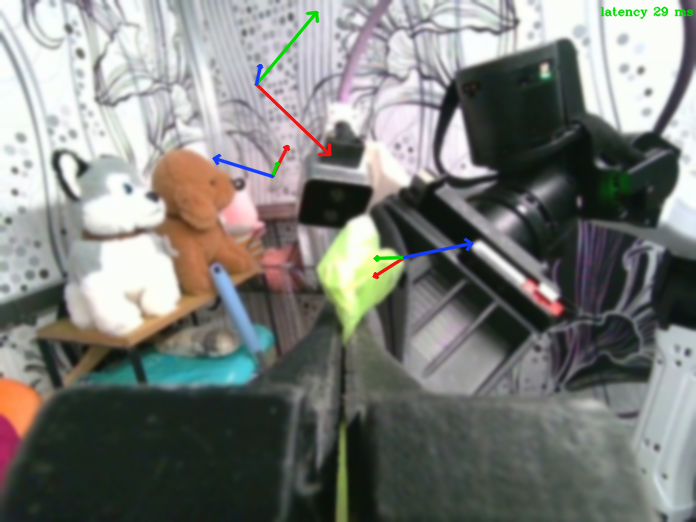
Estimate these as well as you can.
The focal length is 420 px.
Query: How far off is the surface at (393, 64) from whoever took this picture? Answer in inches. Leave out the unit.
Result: 29.1
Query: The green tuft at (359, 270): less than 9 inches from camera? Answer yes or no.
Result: Yes
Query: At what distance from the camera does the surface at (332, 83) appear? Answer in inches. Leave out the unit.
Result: 31.6
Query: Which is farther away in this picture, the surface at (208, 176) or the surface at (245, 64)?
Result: surface at (245, 64)
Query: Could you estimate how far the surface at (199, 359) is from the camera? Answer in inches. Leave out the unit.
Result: 26.9
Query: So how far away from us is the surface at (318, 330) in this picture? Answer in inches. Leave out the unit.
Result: 4.5
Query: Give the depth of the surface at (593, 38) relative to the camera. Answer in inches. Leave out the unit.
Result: 23.7
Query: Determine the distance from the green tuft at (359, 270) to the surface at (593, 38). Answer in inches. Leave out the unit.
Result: 27.0
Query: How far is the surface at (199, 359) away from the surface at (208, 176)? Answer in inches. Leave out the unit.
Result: 11.6
